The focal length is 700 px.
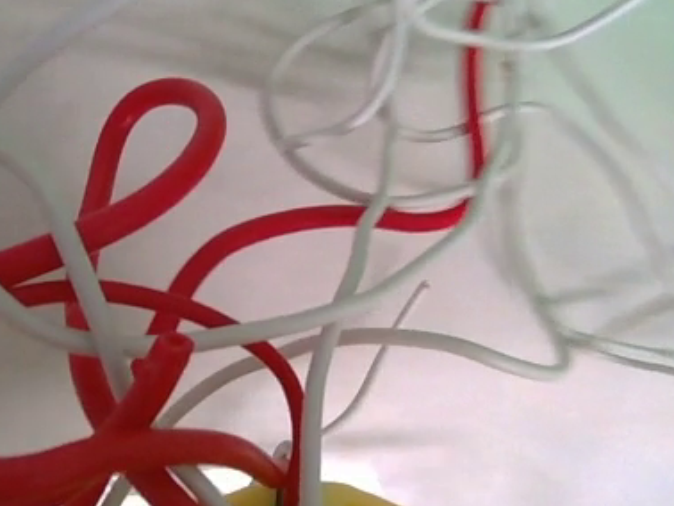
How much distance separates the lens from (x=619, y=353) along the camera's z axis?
0.176 metres

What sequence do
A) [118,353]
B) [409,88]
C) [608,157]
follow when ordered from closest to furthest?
[118,353] < [409,88] < [608,157]

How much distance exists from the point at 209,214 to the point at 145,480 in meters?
0.063

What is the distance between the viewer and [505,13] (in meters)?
0.142

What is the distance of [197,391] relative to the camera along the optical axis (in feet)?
0.391

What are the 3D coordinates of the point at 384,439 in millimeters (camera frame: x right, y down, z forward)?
(9, 38, 144)

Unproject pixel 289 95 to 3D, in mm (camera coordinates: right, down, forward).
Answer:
(-8, -27, 122)

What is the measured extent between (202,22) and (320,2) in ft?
0.072

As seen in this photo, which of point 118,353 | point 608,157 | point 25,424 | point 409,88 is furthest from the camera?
point 608,157

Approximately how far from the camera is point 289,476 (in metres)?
0.084

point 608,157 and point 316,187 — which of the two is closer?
point 316,187

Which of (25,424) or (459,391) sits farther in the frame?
(459,391)

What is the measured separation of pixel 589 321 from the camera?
0.168 meters

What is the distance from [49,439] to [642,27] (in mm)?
149

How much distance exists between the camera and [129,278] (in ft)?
0.369

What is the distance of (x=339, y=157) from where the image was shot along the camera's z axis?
0.128 metres

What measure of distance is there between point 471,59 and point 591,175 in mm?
42

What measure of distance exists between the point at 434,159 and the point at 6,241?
79 millimetres

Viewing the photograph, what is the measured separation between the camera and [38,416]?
0.356 ft

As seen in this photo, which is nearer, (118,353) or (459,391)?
(118,353)

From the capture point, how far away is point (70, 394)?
0.363 ft

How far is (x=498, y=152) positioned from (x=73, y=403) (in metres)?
0.094

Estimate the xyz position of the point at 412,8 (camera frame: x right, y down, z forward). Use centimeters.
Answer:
(1.4, -4.5, 13.1)
